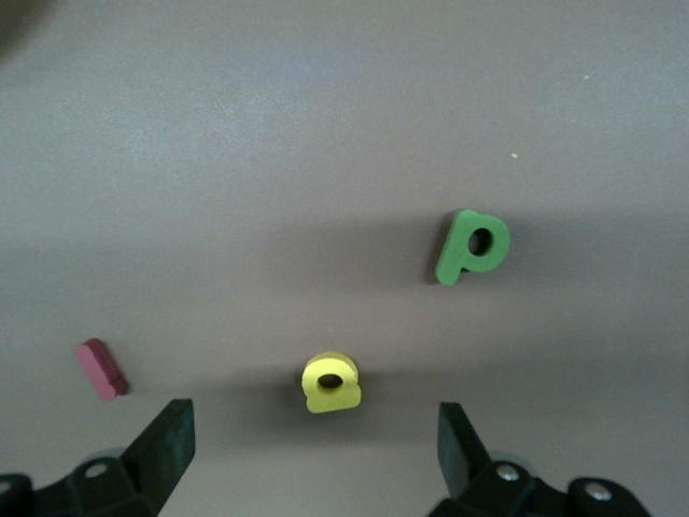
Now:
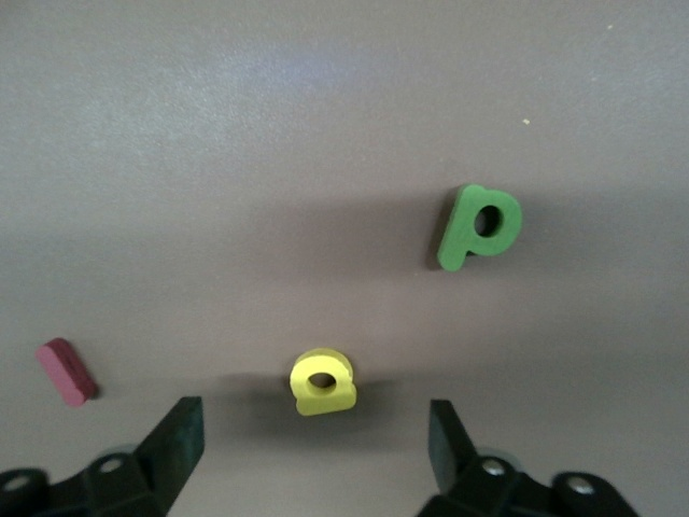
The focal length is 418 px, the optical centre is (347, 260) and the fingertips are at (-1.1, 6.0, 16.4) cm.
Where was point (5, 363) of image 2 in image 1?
[46, 360]
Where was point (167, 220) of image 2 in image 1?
[196, 235]
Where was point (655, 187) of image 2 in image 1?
[627, 215]
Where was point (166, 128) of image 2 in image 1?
[199, 155]
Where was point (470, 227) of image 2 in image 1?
[465, 247]
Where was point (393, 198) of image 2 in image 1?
[397, 220]
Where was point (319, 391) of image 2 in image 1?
[327, 390]
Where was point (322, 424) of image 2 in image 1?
[331, 419]
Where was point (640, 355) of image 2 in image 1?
[617, 363]
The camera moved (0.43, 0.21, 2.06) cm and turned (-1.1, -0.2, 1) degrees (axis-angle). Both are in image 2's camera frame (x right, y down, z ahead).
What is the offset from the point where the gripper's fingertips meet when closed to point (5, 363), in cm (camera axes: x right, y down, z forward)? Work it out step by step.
Same point in image 1: (46, 360)
Lens distortion: small
Corrected for the turn = (46, 360) rotated by (1.1, 0.2, -1) degrees = (51, 356)
Disparity in x = 51 - 5 = 46 px
Pixels from centre = 51 - 347 = -296 px
Depth = (focal length * move right - pixels from centre * move ahead) / disparity = (418 * 0.43 - (-296) * 2.06) / 46 = (179.74 - (-609.76)) / 46 = 789.5 / 46 = 17.2 cm
Right of the camera = (x - centre x) * depth / focal length = (5 - 347) * 17.2 / 418 = -14.1 cm
Down from the camera = (y - centre y) * depth / focal length = (363 - 260) * 17.2 / 418 = 4.2 cm
Offset = (right, down, depth) - fingertips = (-14.1, 4.2, 17.2) - (-1.1, 6.0, 16.4) = (-13.0, -1.8, 0.8) cm
Would the fingertips close on that exact spot? no
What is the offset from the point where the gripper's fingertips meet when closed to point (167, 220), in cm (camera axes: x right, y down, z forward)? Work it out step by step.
Same point in image 1: (196, 235)
Lens distortion: small
Corrected for the turn = (196, 235) rotated by (1.1, 0.2, -1) degrees = (197, 230)
Disparity in x = 197 - 167 = 30 px
Pixels from centre = 197 - 347 = -150 px
Depth = (focal length * move right - pixels from centre * move ahead) / disparity = (418 * 0.43 - (-150) * 2.06) / 30 = (179.74 - (-309)) / 30 = 488.74 / 30 = 16.3 cm
Right of the camera = (x - centre x) * depth / focal length = (167 - 347) * 16.3 / 418 = -7.0 cm
Down from the camera = (y - centre y) * depth / focal length = (220 - 260) * 16.3 / 418 = -1.6 cm
Offset = (right, down, depth) - fingertips = (-7.0, -1.6, 16.3) - (-1.1, 6.0, 16.4) = (-5.9, -7.6, -0.1) cm
Would the fingertips close on that exact spot? no
